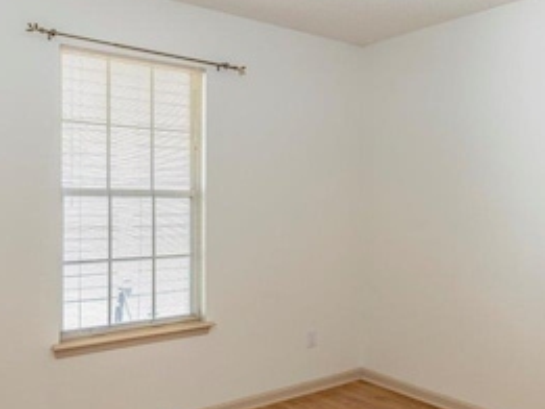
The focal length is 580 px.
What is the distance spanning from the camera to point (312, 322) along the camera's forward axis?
419cm

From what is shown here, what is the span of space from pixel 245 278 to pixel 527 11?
242 centimetres

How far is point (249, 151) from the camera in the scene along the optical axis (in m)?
3.90

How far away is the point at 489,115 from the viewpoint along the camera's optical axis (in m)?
3.46

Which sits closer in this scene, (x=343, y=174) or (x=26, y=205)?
(x=26, y=205)

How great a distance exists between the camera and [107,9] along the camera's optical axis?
3.39m

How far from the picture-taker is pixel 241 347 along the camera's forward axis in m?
3.86

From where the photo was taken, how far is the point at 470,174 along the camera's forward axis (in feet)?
11.7

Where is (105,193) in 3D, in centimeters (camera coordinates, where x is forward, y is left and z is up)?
(342, 91, 6)

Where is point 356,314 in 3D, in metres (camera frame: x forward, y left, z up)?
(4.42, -0.67, -0.86)

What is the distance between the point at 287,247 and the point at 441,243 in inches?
42.4

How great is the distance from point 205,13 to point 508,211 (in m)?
2.25

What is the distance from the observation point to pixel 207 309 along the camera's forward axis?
3717 mm

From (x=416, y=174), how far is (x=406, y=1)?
47.0 inches

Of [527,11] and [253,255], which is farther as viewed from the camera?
[253,255]

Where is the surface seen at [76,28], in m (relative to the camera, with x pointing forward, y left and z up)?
(3.30, 1.02, 0.94)

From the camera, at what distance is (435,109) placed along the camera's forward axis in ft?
12.6

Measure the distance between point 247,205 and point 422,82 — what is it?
4.88 feet

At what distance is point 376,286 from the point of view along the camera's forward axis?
4.35m

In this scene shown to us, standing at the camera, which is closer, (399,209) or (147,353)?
(147,353)

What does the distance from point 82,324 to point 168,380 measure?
2.01 feet
